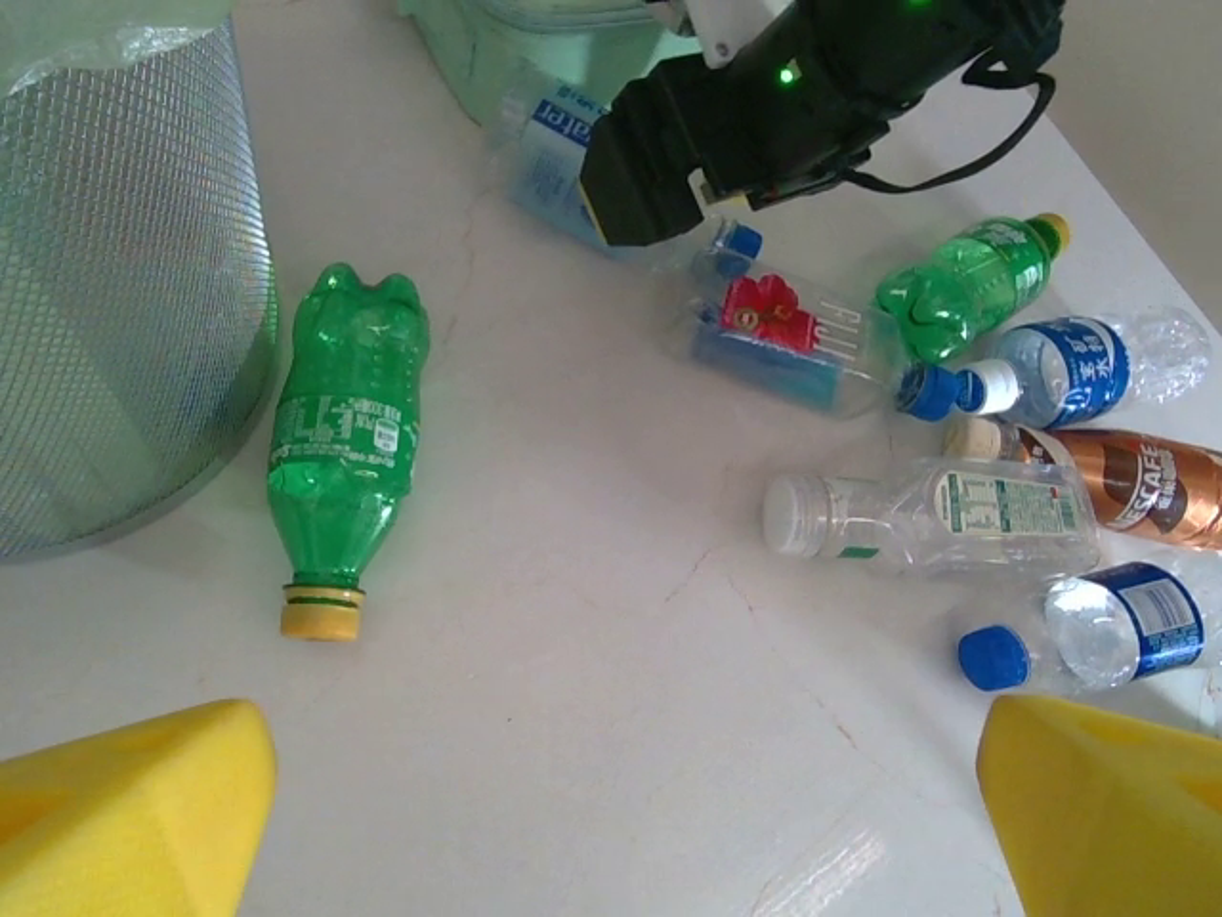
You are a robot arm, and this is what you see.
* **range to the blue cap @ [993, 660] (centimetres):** 36.9
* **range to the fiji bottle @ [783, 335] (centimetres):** 38.2
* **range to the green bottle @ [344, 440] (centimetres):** 29.9
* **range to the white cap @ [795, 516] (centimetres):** 35.8
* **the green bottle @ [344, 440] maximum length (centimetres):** 15.5
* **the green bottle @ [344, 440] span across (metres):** 0.056
